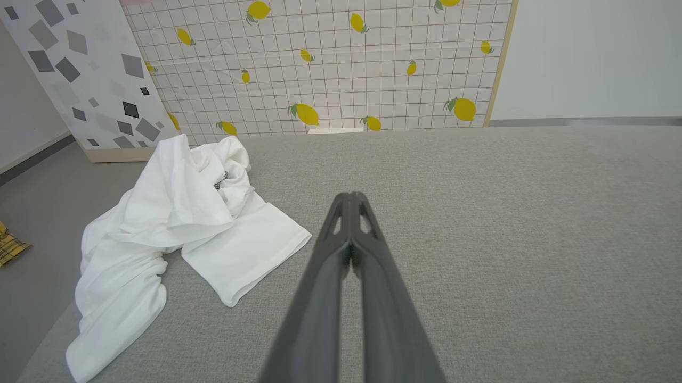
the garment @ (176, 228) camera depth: 0.256 m
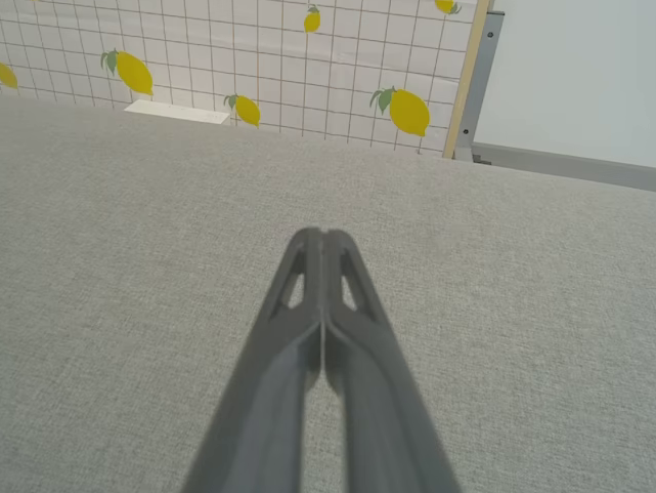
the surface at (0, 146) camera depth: 0.440 m
